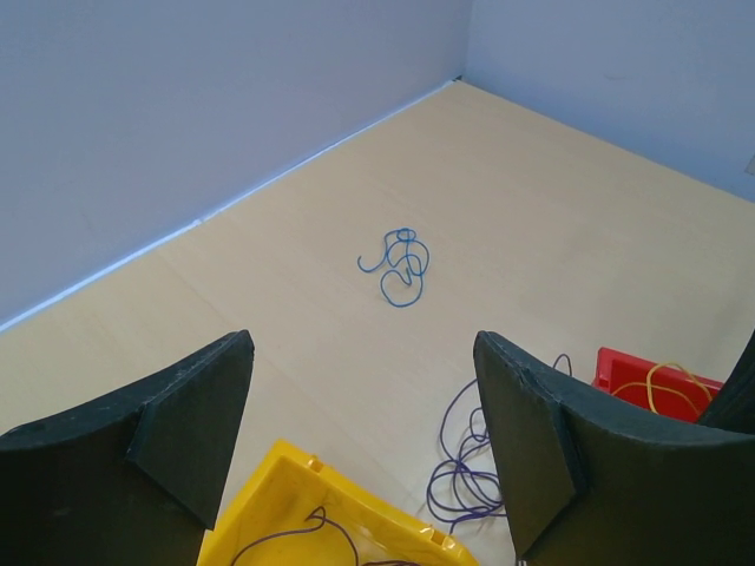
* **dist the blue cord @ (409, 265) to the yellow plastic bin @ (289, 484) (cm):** 27
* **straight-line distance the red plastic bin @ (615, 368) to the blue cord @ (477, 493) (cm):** 15
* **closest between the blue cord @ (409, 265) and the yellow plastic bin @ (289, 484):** yellow plastic bin
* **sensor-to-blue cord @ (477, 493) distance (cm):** 37
